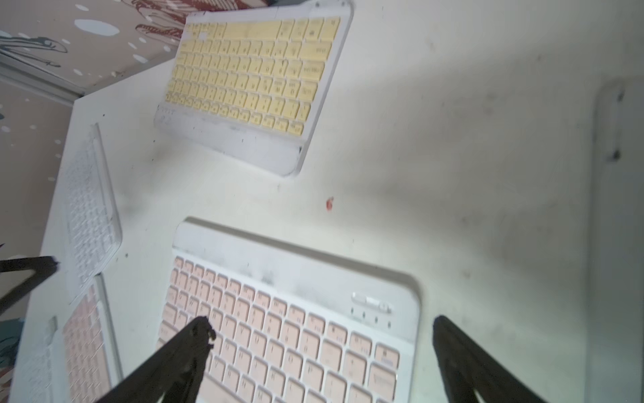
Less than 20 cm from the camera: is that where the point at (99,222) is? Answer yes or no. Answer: no
